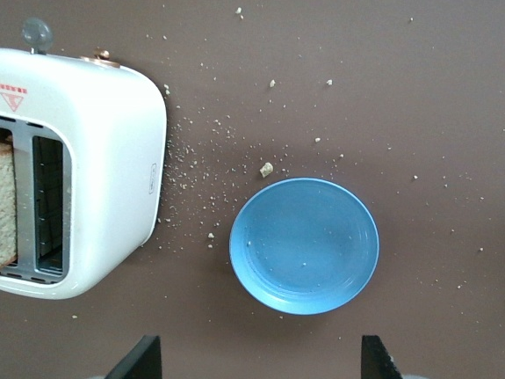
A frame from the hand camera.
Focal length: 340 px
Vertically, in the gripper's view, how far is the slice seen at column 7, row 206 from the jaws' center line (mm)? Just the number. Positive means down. -57
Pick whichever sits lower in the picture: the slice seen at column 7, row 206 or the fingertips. the fingertips
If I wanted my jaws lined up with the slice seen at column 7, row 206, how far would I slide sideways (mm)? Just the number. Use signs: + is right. -229
